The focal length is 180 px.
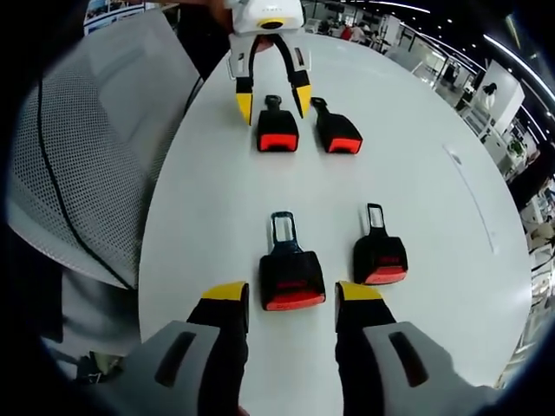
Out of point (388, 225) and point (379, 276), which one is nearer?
point (379, 276)

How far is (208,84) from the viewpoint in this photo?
1.090ft

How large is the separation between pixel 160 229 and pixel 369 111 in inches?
16.66

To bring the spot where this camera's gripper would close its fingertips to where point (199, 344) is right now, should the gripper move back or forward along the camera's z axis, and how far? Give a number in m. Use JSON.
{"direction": "back", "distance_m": 0.076}

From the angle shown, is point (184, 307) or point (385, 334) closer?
point (385, 334)

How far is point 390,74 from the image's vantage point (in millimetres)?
536

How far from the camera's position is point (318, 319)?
139 millimetres

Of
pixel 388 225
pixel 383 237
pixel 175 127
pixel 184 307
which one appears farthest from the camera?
pixel 175 127

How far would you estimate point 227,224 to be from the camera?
0.175 metres

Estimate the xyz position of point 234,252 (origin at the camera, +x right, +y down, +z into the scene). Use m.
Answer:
(-0.044, 0.040, 0.162)

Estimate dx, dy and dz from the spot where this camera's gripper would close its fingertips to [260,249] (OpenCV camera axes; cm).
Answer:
(-2.5, -2.5, 4.2)

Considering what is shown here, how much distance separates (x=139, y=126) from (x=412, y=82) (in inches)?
41.22

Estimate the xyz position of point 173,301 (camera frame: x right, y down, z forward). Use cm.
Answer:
(-9.9, 8.3, 13.0)

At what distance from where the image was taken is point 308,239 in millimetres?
177

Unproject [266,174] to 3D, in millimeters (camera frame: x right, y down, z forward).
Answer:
(-19, -40, 211)

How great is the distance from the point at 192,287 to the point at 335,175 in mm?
202

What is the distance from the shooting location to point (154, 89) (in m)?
0.200

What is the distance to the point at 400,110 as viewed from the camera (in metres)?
0.365

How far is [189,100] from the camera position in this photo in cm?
29.2

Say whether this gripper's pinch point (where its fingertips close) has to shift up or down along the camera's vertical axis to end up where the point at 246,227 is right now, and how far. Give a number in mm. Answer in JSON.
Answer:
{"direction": "up", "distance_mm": 44}

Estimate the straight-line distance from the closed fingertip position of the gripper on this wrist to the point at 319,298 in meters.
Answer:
0.025

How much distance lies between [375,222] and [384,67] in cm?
89.9

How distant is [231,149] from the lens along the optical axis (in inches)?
8.96

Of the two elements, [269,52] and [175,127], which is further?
[269,52]

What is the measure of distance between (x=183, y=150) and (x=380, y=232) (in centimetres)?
26.7

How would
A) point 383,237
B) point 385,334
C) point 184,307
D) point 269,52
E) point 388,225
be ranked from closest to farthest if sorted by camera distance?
1. point 385,334
2. point 184,307
3. point 383,237
4. point 388,225
5. point 269,52

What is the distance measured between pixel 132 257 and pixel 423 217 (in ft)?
1.215
